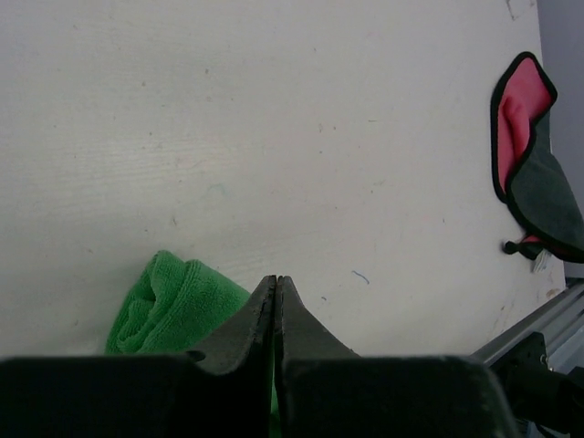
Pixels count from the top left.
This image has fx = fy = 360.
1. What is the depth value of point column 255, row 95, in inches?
approx. 10.4 inches
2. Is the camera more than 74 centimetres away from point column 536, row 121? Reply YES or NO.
NO
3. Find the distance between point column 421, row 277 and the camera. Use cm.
approx. 36.5 centimetres
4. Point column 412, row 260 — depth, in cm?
approx. 35.9 centimetres
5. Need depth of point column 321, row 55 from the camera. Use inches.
approx. 11.8 inches
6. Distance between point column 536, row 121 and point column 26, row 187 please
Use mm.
approx. 588 millimetres
